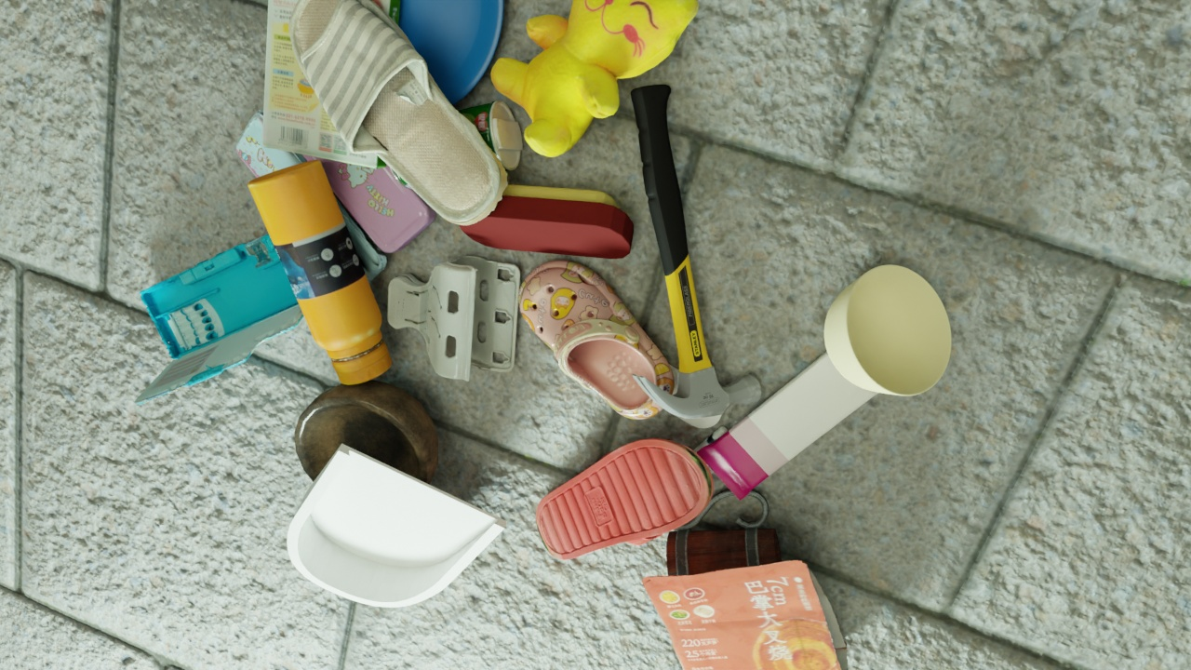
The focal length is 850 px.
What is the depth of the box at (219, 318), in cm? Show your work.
Edges: (137, 399), (299, 319)
Actual size parallel to the image plane ≈ 20.8 cm
Size in the image = sqrt((299 - 137)^2 + (399 - 319)^2) = 181 px
Depth = focal length * actual size / size in the image = 850 * 20.8 / 181 = 97.7 cm
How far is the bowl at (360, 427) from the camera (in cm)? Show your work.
Edges: (293, 436), (438, 436)
Actual size parallel to the image plane ≈ 16.4 cm
Size in the image = 438 - 293 = 145 px
Depth = focal length * actual size / size in the image = 850 * 16.4 / 145 = 96.1 cm
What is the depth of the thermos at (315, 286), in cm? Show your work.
Edges: (281, 170), (372, 381)
Actual size parallel to the image plane ≈ 24.5 cm
Size in the image = sqrt((372 - 281)^2 + (381 - 170)^2) = 230 px
Depth = focal length * actual size / size in the image = 850 * 24.5 / 230 = 90.5 cm
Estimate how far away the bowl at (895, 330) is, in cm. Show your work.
Edges: (889, 264), (890, 395)
Actual size parallel to the image plane ≈ 12.0 cm
Size in the image = sqrt((890 - 889)^2 + (395 - 264)^2) = 131 px
Depth = focal length * actual size / size in the image = 850 * 12.0 / 131 = 77.9 cm
